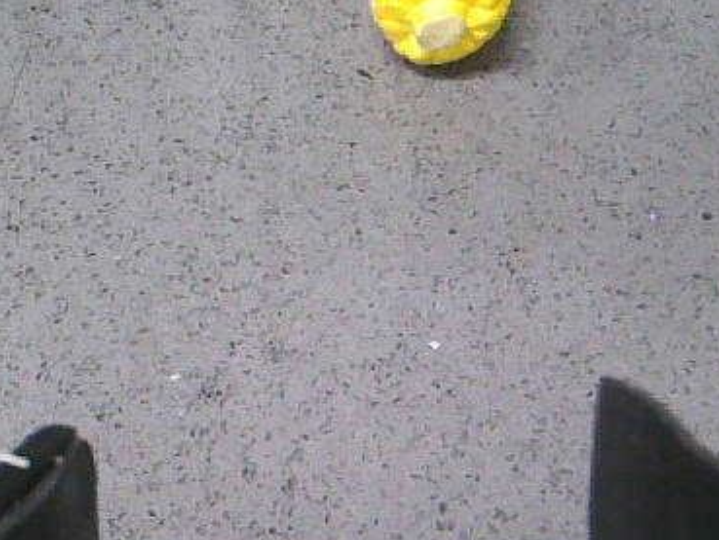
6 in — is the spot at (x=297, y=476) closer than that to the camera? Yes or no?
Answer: no
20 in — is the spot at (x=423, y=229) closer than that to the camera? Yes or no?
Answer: yes
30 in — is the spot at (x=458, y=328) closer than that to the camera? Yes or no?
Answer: yes
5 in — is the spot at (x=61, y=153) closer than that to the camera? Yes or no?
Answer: no
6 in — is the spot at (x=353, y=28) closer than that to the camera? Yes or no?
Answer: no
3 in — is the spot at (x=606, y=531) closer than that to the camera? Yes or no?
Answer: no
